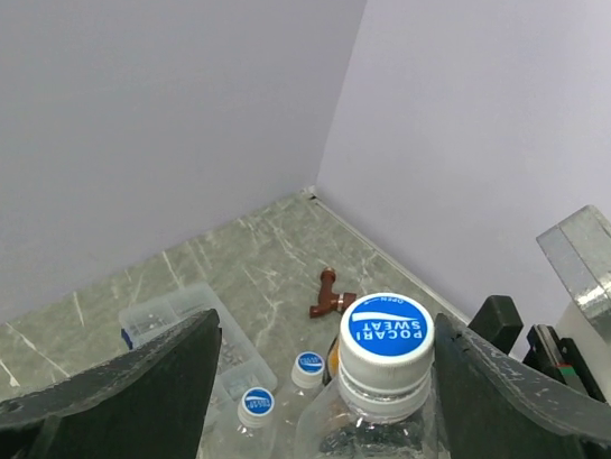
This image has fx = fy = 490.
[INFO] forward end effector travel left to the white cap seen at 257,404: 9.7 centimeters
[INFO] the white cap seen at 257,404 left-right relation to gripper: left
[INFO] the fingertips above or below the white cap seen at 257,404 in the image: above
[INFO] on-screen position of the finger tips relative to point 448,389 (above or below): above
